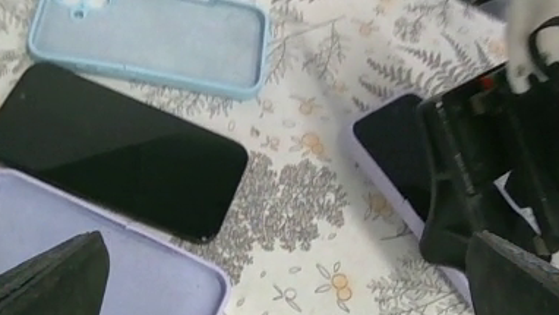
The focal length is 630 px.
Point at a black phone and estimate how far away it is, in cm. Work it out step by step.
Position in the image: (110, 150)
Opposite edges: (4, 104), (231, 201)
Apparent size = √((231 − 4)² + (201 − 104)²) = 247 px
Physical size ≈ 14.6 cm
Distance from the camera = focal length × physical size / apparent size = 630 × 14.6 / 247 = 37.2 cm
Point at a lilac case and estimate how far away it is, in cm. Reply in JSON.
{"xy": [167, 293], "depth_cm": 34.7}
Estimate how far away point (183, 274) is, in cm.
35.3
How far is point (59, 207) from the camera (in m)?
0.354
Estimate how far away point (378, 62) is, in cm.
45.8
